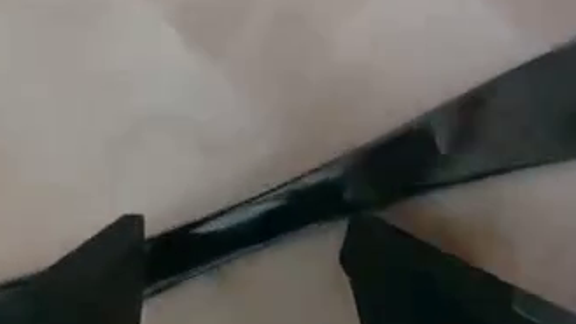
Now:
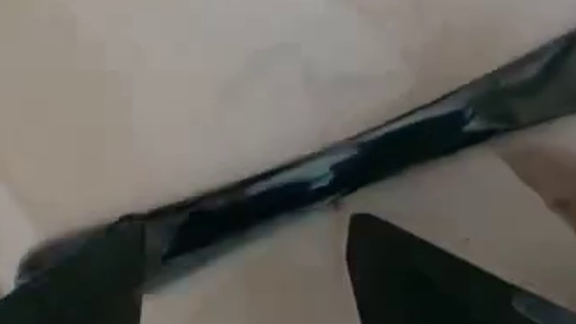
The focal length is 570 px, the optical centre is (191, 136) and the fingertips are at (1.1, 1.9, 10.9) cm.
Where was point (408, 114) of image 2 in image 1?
[296, 179]
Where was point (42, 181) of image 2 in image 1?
out of view
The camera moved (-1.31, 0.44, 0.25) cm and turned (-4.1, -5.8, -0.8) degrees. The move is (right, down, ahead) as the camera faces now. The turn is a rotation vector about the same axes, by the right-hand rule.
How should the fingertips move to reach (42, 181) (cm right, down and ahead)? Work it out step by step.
Same point in image 1: out of view, so can't triangulate
Depth by eye ~ 14.1 cm
Right of the camera = (x - centre x) * depth / focal length = (42 - 191) * 14.1 / 570 = -3.7 cm
Down from the camera = (y - centre y) * depth / focal length = (181 - 136) * 14.1 / 570 = 1.1 cm
From the fingertips = (right, down, depth) - fingertips = (-3.7, 1.1, 14.1) - (1.1, 1.9, 10.9) = (-4.8, -0.8, 3.2) cm
Is that point where the fingertips would close? no
